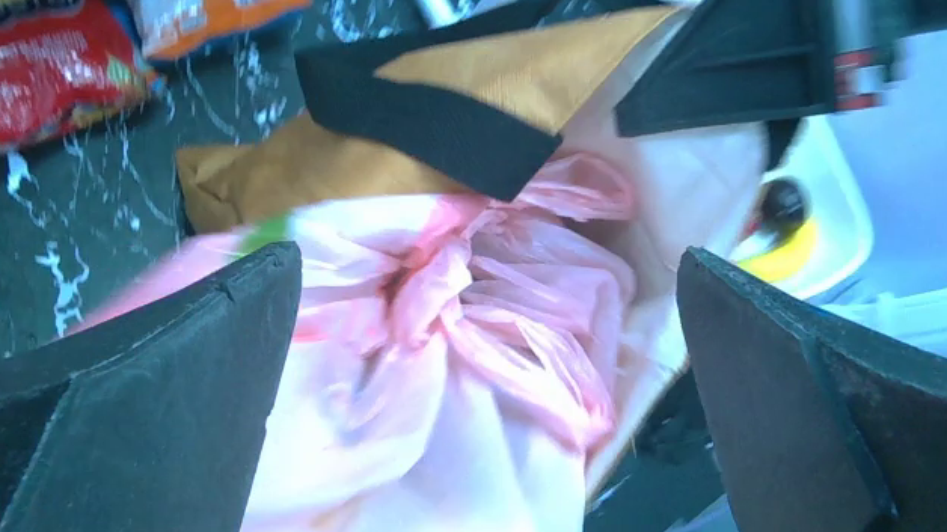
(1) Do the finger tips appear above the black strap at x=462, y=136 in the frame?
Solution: no
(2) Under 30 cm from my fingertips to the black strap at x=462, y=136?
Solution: yes
